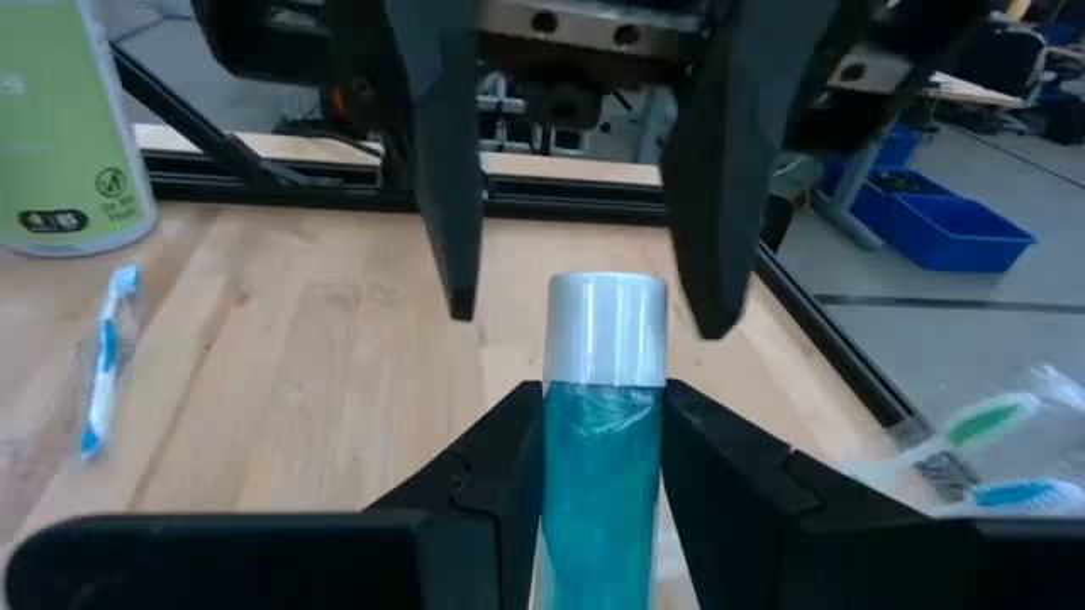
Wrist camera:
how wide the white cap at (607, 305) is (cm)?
About 2.2 cm.
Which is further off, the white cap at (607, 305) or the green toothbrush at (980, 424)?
The green toothbrush sits farther back.
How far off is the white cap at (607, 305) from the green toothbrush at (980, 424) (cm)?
~17.4 cm
